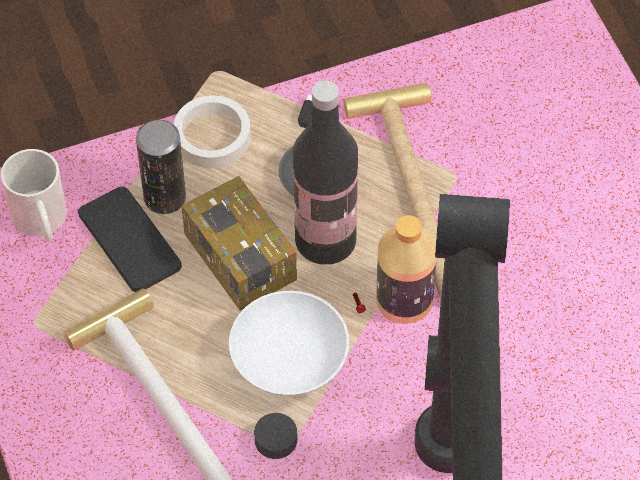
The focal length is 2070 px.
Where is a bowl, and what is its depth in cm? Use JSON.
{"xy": [289, 343], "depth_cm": 248.0}
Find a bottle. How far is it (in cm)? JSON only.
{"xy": [325, 182], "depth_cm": 239.8}
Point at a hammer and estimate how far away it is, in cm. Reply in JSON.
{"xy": [402, 148], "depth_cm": 261.0}
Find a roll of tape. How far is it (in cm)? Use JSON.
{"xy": [211, 108], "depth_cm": 266.3}
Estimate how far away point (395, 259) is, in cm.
240.2
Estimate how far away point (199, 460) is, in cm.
237.4
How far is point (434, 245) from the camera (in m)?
2.422
